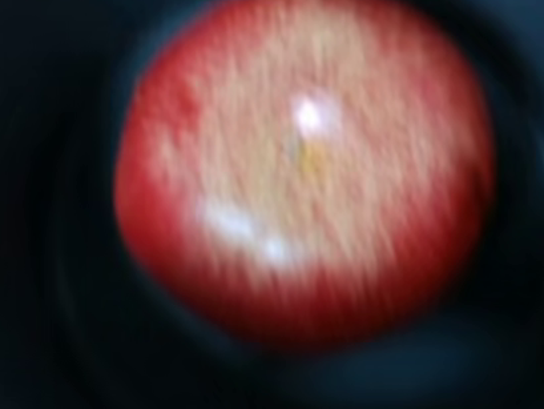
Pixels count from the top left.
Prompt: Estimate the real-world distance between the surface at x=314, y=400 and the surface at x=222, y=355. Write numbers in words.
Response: Three centimetres

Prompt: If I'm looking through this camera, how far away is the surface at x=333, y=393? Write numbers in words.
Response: Twenty centimetres

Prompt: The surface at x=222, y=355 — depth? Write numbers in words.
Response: Twenty-one centimetres

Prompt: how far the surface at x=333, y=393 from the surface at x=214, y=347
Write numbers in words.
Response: Three centimetres

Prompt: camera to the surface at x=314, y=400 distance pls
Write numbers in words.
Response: Twenty centimetres

